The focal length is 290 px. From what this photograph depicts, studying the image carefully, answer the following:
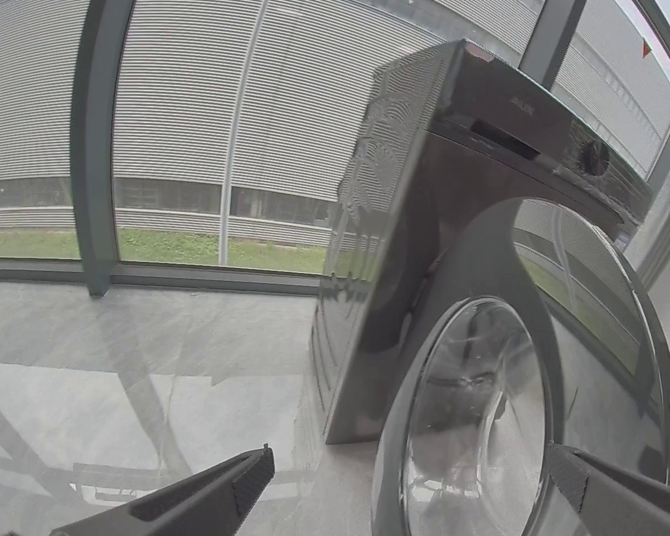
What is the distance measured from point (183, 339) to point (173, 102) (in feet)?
2.539

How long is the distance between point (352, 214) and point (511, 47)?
3.556ft

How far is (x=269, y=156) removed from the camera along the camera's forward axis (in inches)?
40.76

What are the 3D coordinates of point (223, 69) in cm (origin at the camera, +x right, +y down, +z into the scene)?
(-38.9, -64.7, 86.3)

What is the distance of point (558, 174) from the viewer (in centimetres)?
35.5

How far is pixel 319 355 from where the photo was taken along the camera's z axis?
0.776 metres

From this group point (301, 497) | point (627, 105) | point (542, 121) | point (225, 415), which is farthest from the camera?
point (627, 105)

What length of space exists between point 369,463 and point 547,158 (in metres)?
0.756

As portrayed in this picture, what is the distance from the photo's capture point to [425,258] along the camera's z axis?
413 mm

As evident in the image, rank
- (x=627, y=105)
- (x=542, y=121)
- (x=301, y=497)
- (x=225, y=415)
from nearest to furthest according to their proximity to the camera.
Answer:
(x=542, y=121) < (x=301, y=497) < (x=225, y=415) < (x=627, y=105)

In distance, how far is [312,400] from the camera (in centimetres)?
79.2

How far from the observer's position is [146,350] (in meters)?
0.832

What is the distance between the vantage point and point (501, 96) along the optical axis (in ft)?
0.978

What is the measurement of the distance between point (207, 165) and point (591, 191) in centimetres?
111.5

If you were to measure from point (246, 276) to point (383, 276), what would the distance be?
0.890 meters

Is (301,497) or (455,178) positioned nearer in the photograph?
(455,178)

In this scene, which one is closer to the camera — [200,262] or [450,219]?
[450,219]

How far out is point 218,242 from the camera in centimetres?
116.2

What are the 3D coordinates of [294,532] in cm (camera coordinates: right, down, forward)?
(-11.6, 53.8, 46.6)

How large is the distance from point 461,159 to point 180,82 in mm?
975

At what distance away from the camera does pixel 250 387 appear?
31.34 inches

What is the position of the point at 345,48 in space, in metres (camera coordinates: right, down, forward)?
(-0.001, -0.744, 0.878)

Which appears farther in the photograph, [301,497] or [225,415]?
[225,415]
